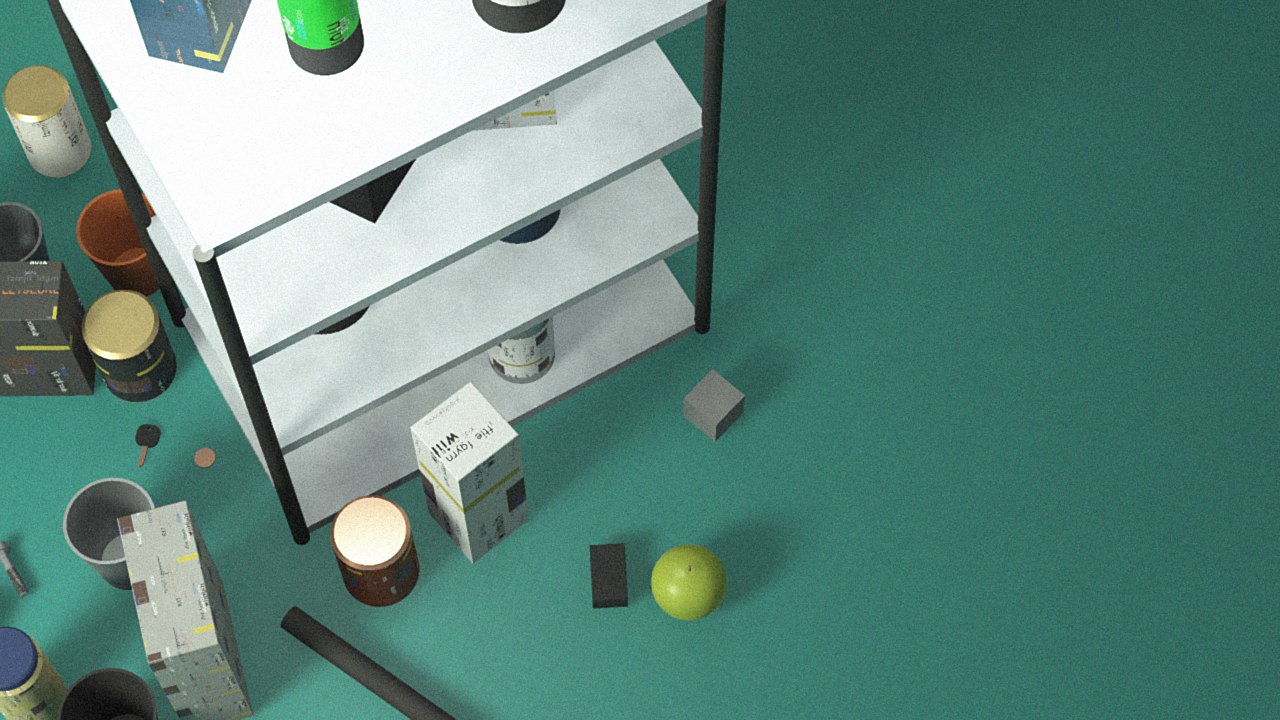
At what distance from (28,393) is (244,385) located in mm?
487

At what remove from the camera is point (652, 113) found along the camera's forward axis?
2194 mm

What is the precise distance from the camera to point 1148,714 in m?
2.39

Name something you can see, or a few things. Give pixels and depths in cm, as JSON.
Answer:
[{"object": "bolt", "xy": [12, 570], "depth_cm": 243.9}, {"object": "coin", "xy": [204, 458], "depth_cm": 249.9}]

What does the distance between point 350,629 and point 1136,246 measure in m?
0.88

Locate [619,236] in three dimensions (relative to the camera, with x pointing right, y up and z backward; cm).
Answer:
(-1.9, 11.4, -236.4)

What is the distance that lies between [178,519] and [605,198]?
1.618 ft

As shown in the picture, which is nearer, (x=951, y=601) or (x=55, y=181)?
(x=951, y=601)

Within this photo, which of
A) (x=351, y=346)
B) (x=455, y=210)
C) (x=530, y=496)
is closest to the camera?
(x=455, y=210)

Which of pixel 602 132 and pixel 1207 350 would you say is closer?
pixel 602 132

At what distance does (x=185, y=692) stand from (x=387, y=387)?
327 millimetres

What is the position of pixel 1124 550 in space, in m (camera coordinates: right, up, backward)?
(0.467, -0.184, -2.458)

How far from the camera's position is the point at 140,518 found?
7.369 feet

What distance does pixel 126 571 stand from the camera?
93.65 inches

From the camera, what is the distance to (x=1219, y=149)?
264.3 centimetres

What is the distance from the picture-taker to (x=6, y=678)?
226.4cm

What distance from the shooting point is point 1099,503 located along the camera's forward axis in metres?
2.48

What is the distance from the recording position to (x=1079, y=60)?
268.9 cm
